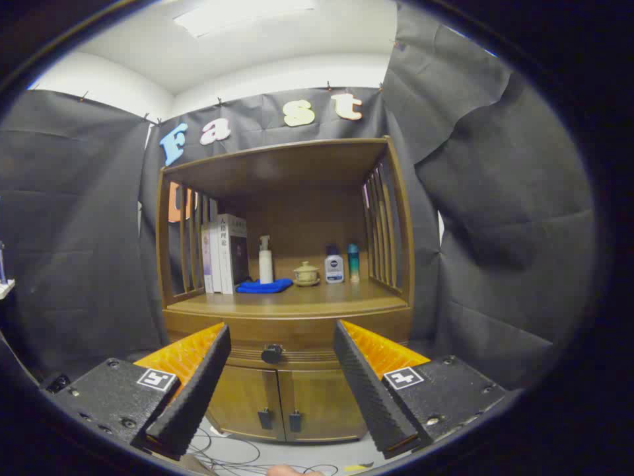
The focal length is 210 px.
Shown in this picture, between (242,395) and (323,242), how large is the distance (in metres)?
0.600

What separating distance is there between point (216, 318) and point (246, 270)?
0.335 m

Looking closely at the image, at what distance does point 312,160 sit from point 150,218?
1159 millimetres

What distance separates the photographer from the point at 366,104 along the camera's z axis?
1087 millimetres

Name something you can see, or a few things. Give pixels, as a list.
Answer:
- rectangular ceiling light panel [245, 15]
- draped black cloth wall [74, 231]

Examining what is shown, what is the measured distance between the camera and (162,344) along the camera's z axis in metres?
0.983

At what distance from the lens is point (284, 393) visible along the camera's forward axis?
1.152ft

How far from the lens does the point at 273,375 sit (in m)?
0.356

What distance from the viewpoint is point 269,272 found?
2.254 feet

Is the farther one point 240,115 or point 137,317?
point 240,115

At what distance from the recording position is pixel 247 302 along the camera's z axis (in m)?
0.479

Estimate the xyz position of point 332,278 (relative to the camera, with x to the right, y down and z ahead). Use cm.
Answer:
(5.4, 15.3, 69.1)

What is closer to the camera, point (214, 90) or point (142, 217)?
point (142, 217)

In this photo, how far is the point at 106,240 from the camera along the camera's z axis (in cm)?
75.4

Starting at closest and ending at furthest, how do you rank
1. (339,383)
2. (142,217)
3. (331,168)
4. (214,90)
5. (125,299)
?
(339,383)
(331,168)
(125,299)
(142,217)
(214,90)

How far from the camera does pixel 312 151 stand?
0.454 metres

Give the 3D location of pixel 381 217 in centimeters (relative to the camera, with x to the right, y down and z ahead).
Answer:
(17.2, -6.2, 54.4)

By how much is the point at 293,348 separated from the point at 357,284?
33.1cm
